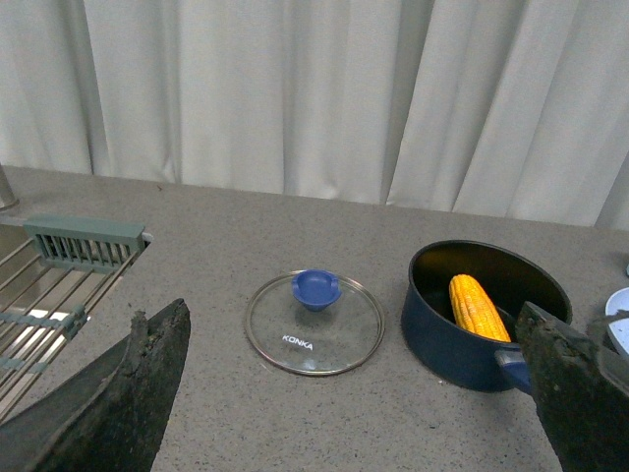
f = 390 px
Prompt: Could you work out how far sideways the hand has to go to line up with the lid near x=313, y=339?
Response: 1.1cm left

Prompt: From this vantage point, how far off is the pot near x=473, y=361?
Response: 38.1cm

Prompt: How big is the sideways gap from the hand to the corn near x=477, y=315, and which way?
Response: 16.5cm right

Prompt: In the wrist cam, what up/down offset separates the end effector's pointing axis from the lid near x=313, y=339?
Response: 25.7cm down

